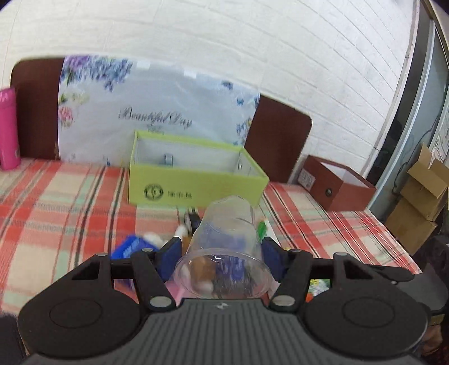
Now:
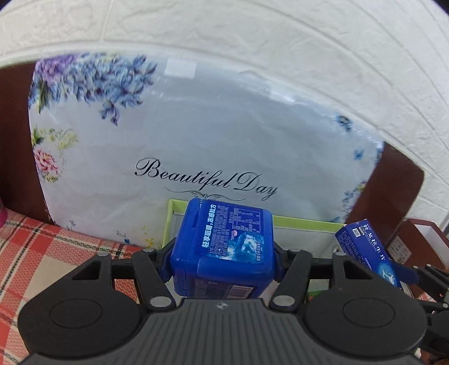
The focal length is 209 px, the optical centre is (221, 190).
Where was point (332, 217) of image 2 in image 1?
[232, 141]
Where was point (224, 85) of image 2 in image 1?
[162, 71]
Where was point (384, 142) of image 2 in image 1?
[260, 94]
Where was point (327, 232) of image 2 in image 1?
[232, 151]
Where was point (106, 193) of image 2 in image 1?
[101, 129]
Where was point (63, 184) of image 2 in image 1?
[75, 126]
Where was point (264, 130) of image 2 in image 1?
[182, 91]
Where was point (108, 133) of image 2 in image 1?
[107, 95]
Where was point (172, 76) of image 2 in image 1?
[139, 68]
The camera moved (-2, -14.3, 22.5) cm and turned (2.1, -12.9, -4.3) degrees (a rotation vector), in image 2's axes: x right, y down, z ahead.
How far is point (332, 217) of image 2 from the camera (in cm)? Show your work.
Same point in image 1: (232, 141)
Lens distortion: too large to triangulate
Depth ~ 30.0 cm
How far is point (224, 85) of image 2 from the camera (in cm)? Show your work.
Same point in image 1: (162, 71)
Lens distortion: too large to triangulate
Depth ~ 18.8 cm
